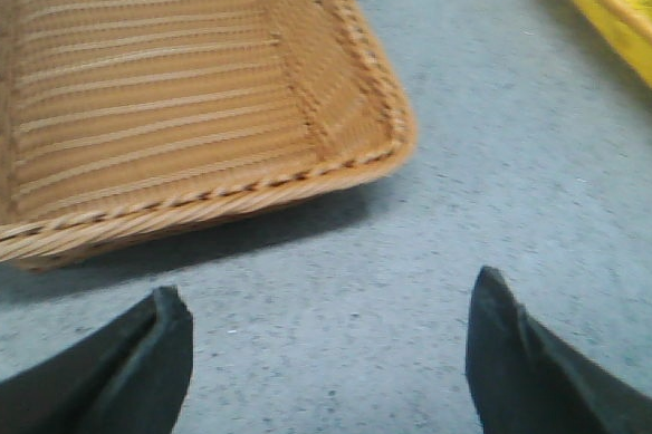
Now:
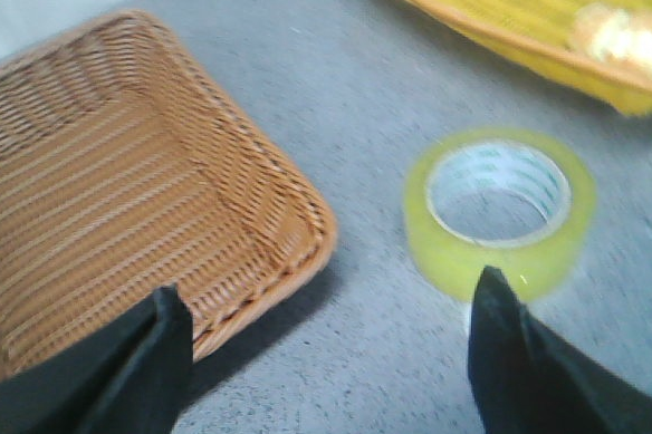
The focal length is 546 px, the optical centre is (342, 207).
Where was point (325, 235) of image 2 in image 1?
[403, 144]
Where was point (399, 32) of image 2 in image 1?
out of view
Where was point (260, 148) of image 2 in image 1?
[359, 35]
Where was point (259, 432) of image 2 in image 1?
[251, 319]
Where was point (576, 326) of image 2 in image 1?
[614, 342]
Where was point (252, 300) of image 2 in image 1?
[303, 179]
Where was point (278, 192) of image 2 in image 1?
[360, 87]
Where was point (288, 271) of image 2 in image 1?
[349, 166]
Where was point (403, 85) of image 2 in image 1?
[510, 44]
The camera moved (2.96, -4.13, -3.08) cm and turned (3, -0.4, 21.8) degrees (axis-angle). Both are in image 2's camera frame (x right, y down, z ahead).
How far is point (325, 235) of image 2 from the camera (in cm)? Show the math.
Same point in image 1: (403, 144)
Lens distortion: small
Corrected for the turn = (403, 144) rotated by (-3, 0.4, -21.8) degrees = (384, 153)
Shift in y = 153 - 235 = -82 px
Pixels from centre = 153 - 207 = -54 px
Depth = (focal length * move down - pixels from centre * move ahead) / shift = (546 * (-4.13) - (-54) * (-3.08)) / (-82) = (-2254.98 - 166.32) / (-82) = -2421.3 / (-82) = 29.5 cm
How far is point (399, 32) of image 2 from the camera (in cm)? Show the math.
Same point in image 1: out of view, so can't triangulate
Estimated depth: about 51.2 cm
